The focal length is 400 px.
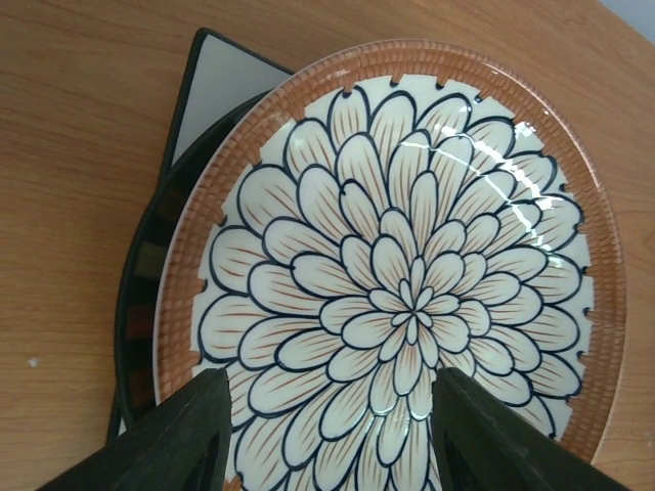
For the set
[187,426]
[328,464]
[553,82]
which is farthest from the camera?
[553,82]

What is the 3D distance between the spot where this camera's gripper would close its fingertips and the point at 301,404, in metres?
0.06

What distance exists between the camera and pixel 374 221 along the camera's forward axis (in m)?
0.16

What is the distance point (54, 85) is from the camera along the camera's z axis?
0.16 m

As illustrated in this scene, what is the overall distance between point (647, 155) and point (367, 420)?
1.280 feet

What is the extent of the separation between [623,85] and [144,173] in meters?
0.41

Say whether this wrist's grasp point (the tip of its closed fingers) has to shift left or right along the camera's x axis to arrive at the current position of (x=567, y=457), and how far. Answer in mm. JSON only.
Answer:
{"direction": "right", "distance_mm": 33}

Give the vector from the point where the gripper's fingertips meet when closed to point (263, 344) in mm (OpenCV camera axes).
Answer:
(-23, -1, 45)

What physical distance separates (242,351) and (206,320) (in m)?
0.02

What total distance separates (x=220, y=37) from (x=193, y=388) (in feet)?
0.47

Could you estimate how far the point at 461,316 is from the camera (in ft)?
0.60

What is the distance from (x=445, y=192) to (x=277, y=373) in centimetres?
10.6

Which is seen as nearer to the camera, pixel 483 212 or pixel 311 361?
pixel 311 361

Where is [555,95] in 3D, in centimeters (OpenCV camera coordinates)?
(18.3, -11.9, 31.3)

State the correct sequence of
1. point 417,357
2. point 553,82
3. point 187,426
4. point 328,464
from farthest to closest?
point 553,82 > point 417,357 > point 328,464 > point 187,426

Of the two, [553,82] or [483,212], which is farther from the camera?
[553,82]

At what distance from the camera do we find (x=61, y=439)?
6.04 inches

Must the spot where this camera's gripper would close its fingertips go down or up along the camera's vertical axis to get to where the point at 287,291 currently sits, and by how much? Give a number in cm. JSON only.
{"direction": "up", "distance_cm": 1.9}

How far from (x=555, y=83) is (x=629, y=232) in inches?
6.01

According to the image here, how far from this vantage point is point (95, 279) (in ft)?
0.53

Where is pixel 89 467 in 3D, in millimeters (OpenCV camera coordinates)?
(-32, 30, 54)

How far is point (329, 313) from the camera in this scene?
0.513ft

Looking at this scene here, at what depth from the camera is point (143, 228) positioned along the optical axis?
5.36 inches

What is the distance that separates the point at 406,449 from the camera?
17.0 cm

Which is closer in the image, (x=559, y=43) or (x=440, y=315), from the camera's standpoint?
(x=440, y=315)

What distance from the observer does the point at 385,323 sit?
166mm

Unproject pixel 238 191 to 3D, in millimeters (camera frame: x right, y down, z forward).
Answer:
(-26, -17, 123)
